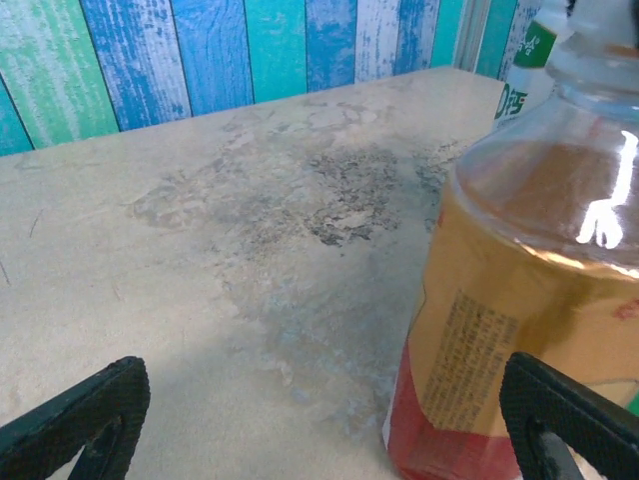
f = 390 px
Q1. Looking at this photo, what's the depth of the spot at x=35, y=393? [centimeters]
A1. 20.0

Q2. Between the spot at x=79, y=356 and the amber bottle located at x=519, y=331, which is nearer the lens?
A2. amber bottle located at x=519, y=331

Q3. How far away does the spot at x=296, y=245 sit from the point where this was shot? [centimeters]
A3. 30.2

Q4. Please report the distance between the lens and the spot at x=559, y=308. [centimeters]
A4. 8.6

Q5. What distance is the spot at x=77, y=290 from the camera at? [centimeters]
A5. 25.9

Q6. The spot at x=556, y=359 or the spot at x=246, y=228: which one is farther away from the camera?
A6. spot at x=246, y=228

Q7. What's the as-the-crow-flies distance from the spot at x=79, y=356 to the amber bottle located at x=519, y=331? [centimeters]
A7. 22.8

